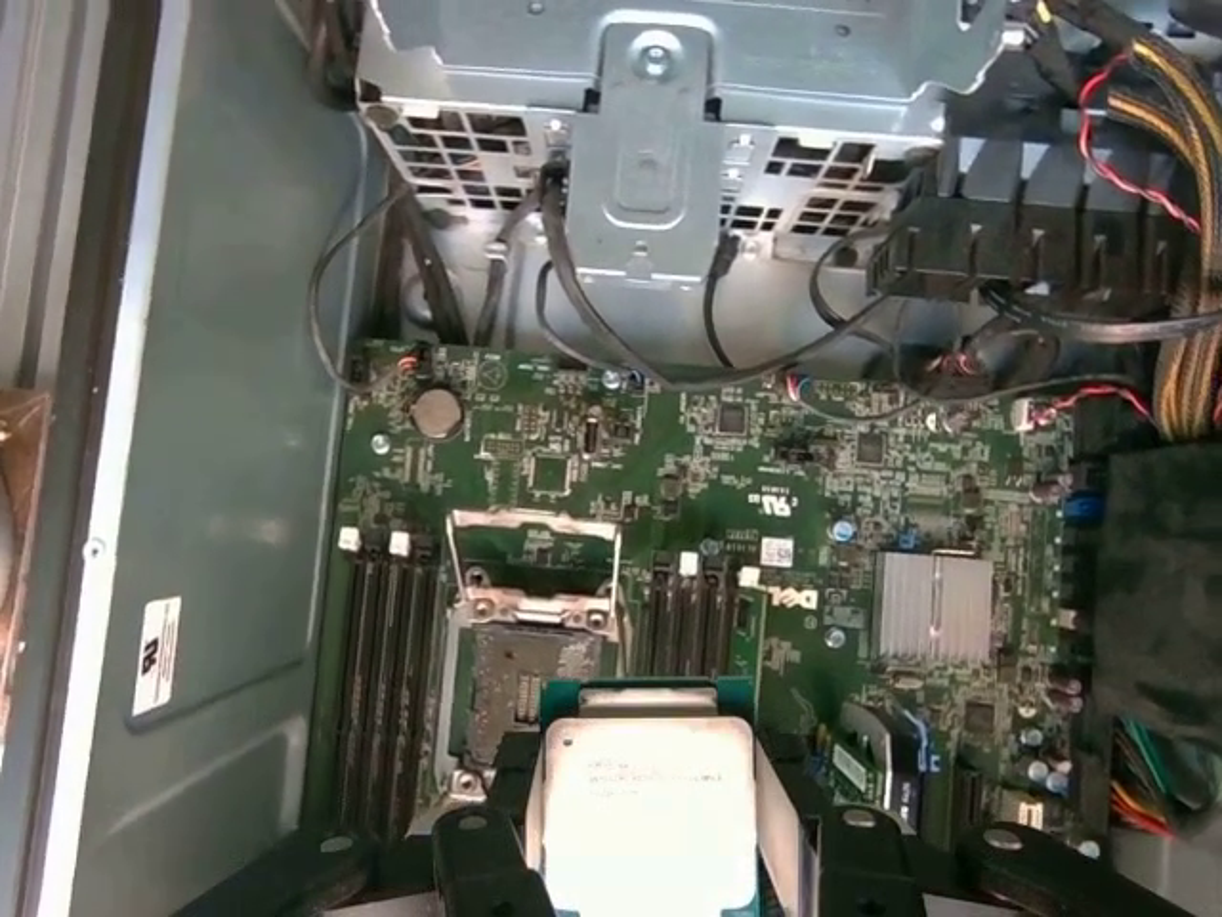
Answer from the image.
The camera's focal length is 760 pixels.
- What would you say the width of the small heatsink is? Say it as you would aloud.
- forty-seven millimetres
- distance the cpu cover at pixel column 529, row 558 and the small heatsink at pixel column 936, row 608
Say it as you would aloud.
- one hundred sixty-five millimetres
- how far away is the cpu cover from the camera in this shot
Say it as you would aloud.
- three hundred fifteen millimetres
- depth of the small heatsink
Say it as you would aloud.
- three hundred one millimetres
